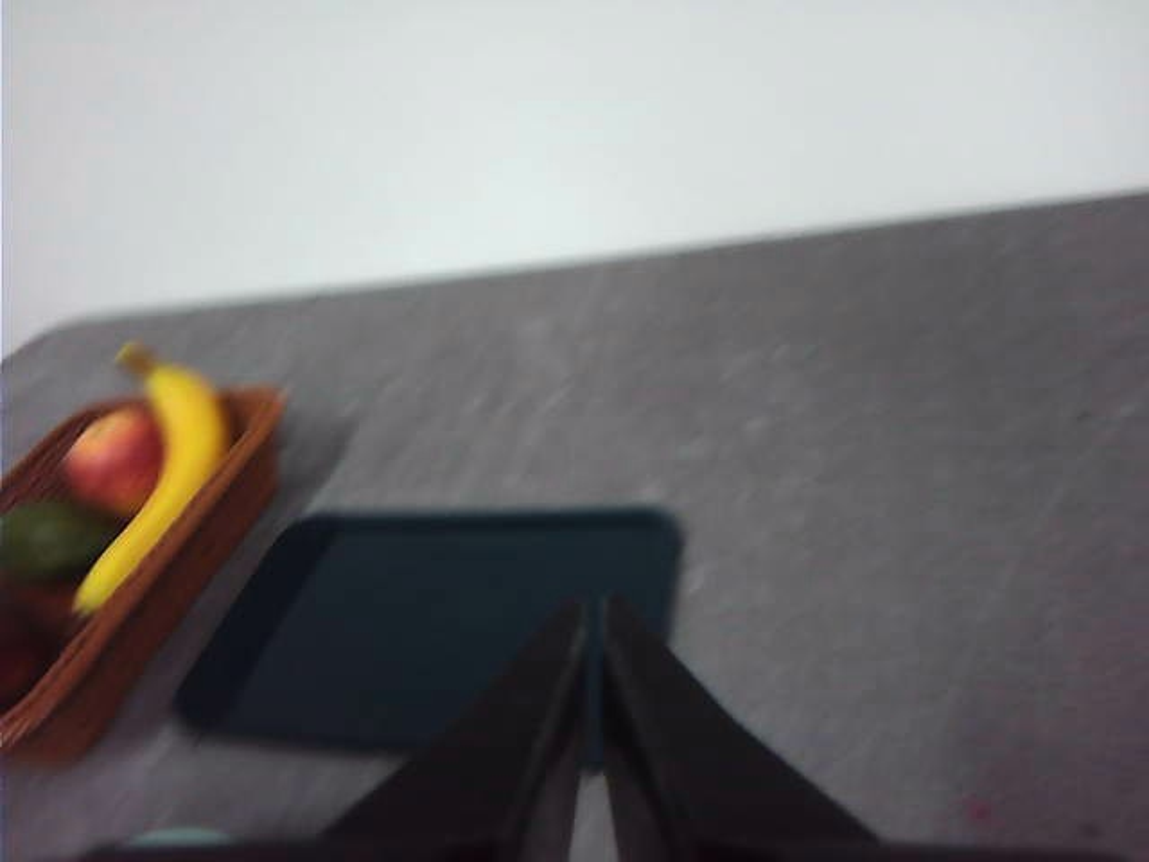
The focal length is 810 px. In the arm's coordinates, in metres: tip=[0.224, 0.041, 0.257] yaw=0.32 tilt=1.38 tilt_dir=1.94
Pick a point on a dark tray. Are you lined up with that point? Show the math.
Dark tray: at (449, 620)
Spot straight below the gripper: below the image
Gap right in the image ≈ -0.137 m
Gap up in the image ≈ 0.234 m
Image right, in the arm's axes = (cos(yaw), sin(yaw)) = (cos(0.32), sin(0.32)) = (0.949, 0.315)
Image up, in the arm's axes = (-sin(yaw), cos(yaw)) = (-0.315, 0.949)
Move = gap right × image right + gap up × image up = -0.137 × (0.949, 0.315) + 0.234 × (-0.315, 0.949) = (-0.204, 0.179) m
Goal = tip + move = (0.224, 0.041) + (-0.204, 0.179) = (0.020, 0.220) m
Distance to move = √((-0.204)² + 0.179²) = 0.271 m
Lined up (within 0.02 m)? 0.271 ≥ 0.02, so no
